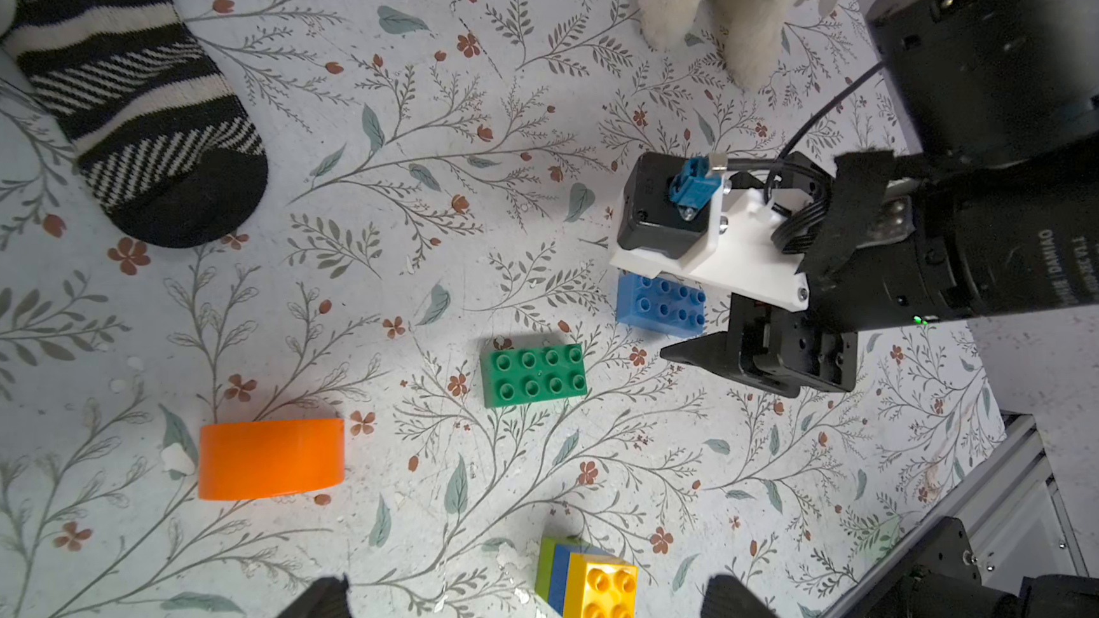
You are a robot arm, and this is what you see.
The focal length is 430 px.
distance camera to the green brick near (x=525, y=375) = 25.8 centimeters.
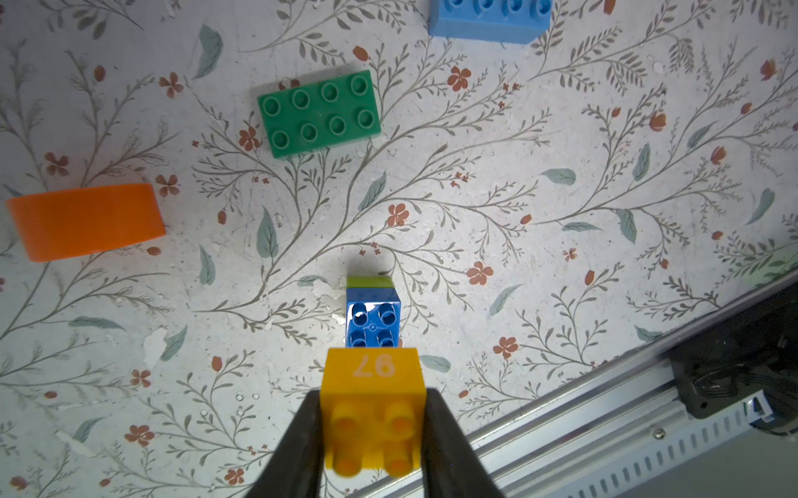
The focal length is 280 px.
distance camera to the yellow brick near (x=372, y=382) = 8.2 centimeters.
